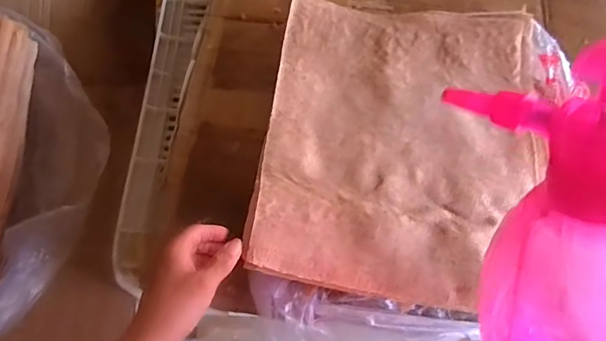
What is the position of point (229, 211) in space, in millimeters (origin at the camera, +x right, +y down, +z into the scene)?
(-88, 48, 506)

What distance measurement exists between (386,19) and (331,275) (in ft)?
1.233

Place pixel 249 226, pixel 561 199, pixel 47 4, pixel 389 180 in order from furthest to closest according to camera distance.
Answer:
pixel 47 4 → pixel 389 180 → pixel 249 226 → pixel 561 199

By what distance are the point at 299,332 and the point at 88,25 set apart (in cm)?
65.9

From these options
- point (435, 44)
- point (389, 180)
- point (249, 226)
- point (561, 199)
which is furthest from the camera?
point (435, 44)

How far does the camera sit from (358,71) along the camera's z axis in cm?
57.0

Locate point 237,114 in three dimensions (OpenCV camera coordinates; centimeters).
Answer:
(-8.9, -7.4, 56.9)

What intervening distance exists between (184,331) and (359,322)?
182 millimetres

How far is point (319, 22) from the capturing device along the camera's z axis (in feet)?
1.968

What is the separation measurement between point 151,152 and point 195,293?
10.67 inches

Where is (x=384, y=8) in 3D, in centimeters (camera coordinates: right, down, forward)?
(12.1, -24.6, 67.0)

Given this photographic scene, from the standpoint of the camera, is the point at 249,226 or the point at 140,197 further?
the point at 140,197

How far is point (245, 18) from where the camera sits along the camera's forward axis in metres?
0.637

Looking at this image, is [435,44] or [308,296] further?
[435,44]

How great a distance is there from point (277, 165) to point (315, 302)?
15.0 centimetres

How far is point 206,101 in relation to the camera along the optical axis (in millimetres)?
571

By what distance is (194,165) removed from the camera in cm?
52.3

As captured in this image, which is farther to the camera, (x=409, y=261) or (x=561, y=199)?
(x=409, y=261)

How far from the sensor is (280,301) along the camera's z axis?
1.476 ft

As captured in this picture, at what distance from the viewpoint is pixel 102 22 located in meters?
0.758

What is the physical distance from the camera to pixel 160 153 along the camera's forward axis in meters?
0.574

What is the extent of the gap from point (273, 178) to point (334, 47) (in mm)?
224

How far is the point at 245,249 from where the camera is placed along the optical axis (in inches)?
16.66
